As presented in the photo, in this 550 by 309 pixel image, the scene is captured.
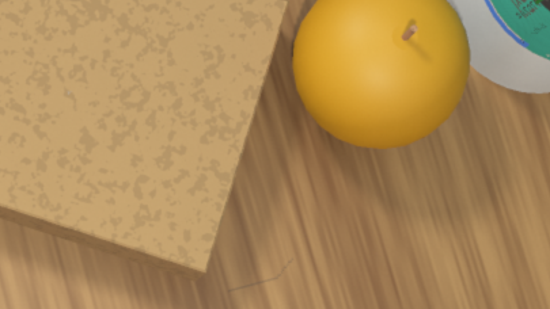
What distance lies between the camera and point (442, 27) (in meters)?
0.458

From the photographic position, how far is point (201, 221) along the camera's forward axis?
455 mm

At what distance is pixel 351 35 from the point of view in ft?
1.484

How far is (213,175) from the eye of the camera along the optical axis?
45.9 cm

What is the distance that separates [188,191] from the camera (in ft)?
1.495

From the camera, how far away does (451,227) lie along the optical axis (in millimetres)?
504

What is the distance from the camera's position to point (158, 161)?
1.496ft

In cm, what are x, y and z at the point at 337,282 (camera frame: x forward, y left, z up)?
(49.0, -2.4, -4.9)

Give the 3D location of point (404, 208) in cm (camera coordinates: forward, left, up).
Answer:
(50.1, -5.0, -2.1)

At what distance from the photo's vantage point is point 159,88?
462 mm

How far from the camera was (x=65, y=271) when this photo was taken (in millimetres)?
470
